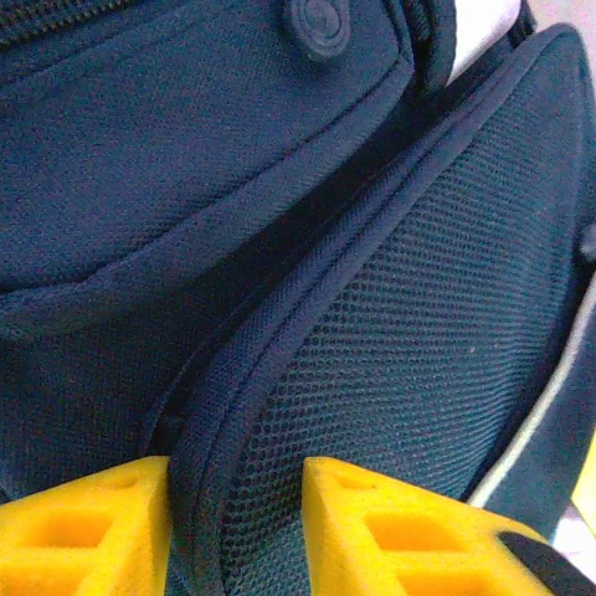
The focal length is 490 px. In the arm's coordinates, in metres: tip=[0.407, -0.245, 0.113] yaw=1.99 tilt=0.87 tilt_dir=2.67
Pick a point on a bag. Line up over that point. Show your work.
Bag: at (394, 217)
Spot straight below the gripper: (237, 450)
Offset right in the image ~ 0.031 m
Offset up in the image ~ 0.047 m
Image right, in the arm's axes = (cos(yaw), sin(yaw)) = (cos(1.99), sin(1.99)) = (-0.407, 0.913)
Image up, in the arm's axes = (-sin(yaw), cos(yaw)) = (-0.913, -0.407)
Move = offset right * image right + offset up * image up = 0.031 * (-0.407, 0.913) + 0.047 * (-0.913, -0.407) = (-0.056, 0.009) m
New position = tip + move = (0.407, -0.245) + (-0.056, 0.009) = (0.351, -0.236) m
Distance to move = sqrt((-0.056)**2 + 0.009**2) = 0.057 m
Lined up before the move (within 0.02 m)? 0.057 >= 0.02, so no
